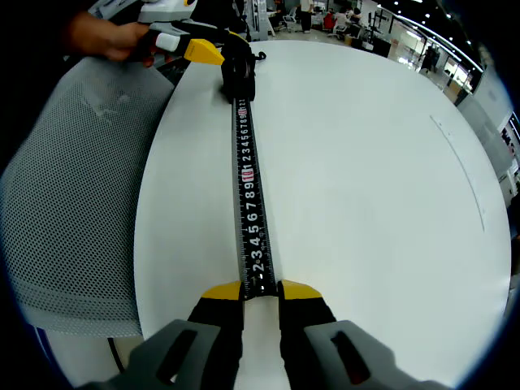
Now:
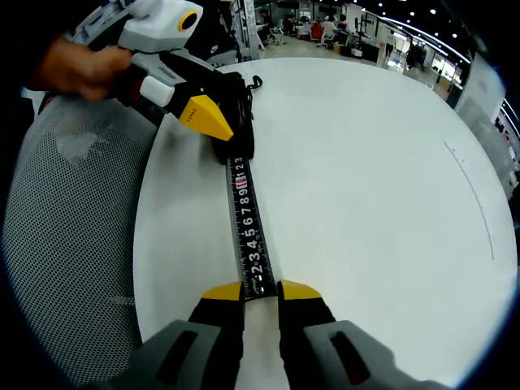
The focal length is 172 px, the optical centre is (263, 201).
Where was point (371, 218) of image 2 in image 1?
[343, 146]
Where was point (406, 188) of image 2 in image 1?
[379, 135]
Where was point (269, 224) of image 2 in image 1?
[259, 140]
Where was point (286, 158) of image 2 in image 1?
[278, 103]
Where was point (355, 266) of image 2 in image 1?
[328, 175]
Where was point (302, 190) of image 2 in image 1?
[287, 122]
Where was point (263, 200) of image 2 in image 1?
[257, 126]
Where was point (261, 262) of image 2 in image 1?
moved
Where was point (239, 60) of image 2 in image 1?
[248, 42]
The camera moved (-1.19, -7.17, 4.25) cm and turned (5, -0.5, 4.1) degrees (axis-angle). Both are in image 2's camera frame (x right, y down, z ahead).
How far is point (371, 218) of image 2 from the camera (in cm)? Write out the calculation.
In image 1: (343, 146)
Lens distortion: too large to triangulate
Depth by eye ≈ 14.0 cm
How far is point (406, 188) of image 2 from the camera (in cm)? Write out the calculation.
In image 1: (379, 135)
Lens distortion: too large to triangulate
Depth by eye ≈ 15.1 cm
